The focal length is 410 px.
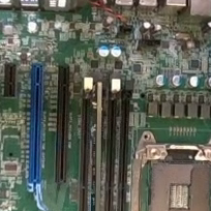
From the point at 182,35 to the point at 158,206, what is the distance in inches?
5.31

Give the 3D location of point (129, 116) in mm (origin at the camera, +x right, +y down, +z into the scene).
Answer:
(18, 9, 325)

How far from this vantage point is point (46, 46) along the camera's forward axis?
31.7 centimetres

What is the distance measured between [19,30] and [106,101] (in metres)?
0.09

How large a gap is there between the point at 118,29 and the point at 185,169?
0.12m

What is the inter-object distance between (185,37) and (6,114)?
0.15 meters

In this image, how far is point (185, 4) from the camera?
308mm

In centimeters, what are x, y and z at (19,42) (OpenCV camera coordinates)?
(-6.7, -4.8, 31.5)

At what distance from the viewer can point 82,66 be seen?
0.32m

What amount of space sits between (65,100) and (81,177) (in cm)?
6.1

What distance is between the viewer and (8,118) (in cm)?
31.2

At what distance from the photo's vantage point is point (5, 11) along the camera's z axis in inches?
12.40

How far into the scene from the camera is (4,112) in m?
0.31

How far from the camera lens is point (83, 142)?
1.035 feet

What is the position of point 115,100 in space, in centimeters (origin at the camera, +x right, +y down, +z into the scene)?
(0.7, -0.3, 31.5)

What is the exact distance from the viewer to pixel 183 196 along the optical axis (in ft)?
1.08

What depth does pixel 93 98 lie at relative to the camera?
318 millimetres

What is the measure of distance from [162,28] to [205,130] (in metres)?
0.09
